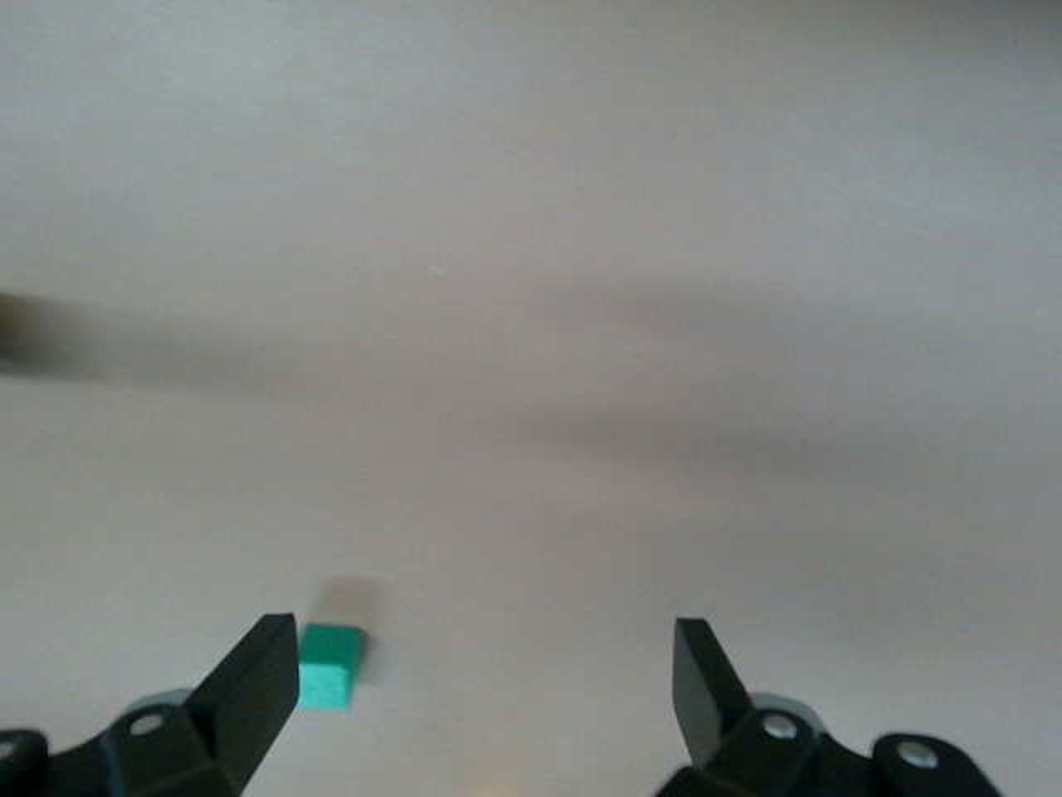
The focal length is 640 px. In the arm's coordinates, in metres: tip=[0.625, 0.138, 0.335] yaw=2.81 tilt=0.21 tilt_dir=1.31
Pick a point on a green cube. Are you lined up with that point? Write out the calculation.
Green cube: at (329, 666)
Where the gripper would land: (509, 338)
Error right in the image ≈ -0.152 m
Error up in the image ≈ -0.263 m
Image right, in the arm's axes = (cos(yaw), sin(yaw)) = (cos(2.81), sin(2.81)) = (-0.946, 0.326)
Image up, in the arm's axes = (-sin(yaw), cos(yaw)) = (-0.326, -0.946)
Move = error right × image right + error up × image up = -0.152 × (-0.946, 0.326) + (-0.263) × (-0.326, -0.946) = (0.230, 0.199) m
Goal = tip + move = (0.625, 0.138) + (0.230, 0.199) = (0.855, 0.337) m
Distance to move = √(0.230² + 0.199²) = 0.304 m
Lined up (within 0.02 m)? 0.304 ≥ 0.02, so no
